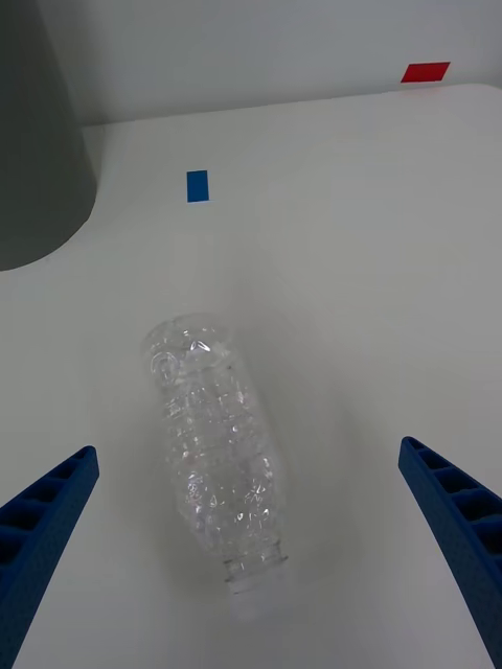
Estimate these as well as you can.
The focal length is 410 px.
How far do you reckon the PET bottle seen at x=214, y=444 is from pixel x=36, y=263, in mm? about 215 millimetres
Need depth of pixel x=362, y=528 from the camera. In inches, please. about 9.6 inches
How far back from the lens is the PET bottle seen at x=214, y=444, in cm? about 25.0 centimetres
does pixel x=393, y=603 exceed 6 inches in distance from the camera yes
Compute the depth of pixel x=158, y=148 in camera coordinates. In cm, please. about 39.1 centimetres
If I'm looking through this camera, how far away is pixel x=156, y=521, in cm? about 24.7 centimetres
